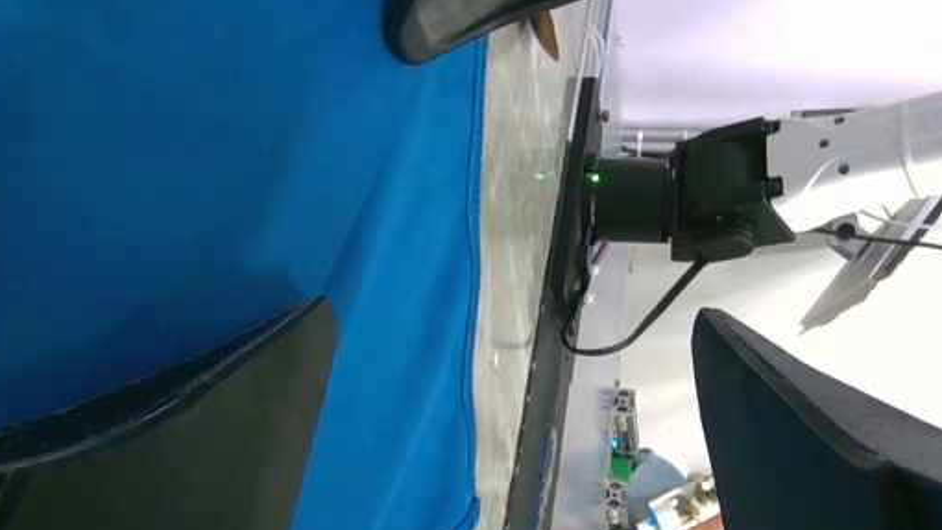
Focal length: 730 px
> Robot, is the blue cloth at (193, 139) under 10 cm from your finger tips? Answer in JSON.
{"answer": true}
